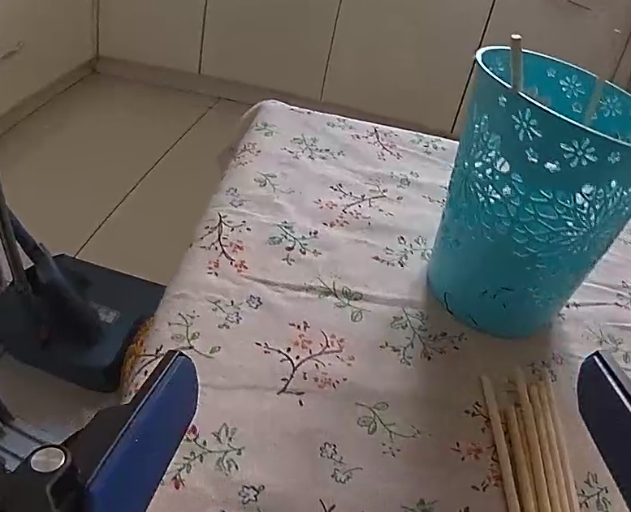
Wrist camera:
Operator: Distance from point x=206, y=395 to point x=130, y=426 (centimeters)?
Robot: 16.7 cm
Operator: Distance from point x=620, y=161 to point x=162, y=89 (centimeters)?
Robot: 144.3 cm
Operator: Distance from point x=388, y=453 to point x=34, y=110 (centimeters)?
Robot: 139.6 cm
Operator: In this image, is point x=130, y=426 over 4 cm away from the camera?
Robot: yes
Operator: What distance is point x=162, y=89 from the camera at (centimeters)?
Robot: 142.6 cm
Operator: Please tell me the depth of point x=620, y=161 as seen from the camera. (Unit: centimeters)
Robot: 20.9 cm
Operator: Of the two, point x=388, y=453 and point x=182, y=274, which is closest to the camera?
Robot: point x=388, y=453
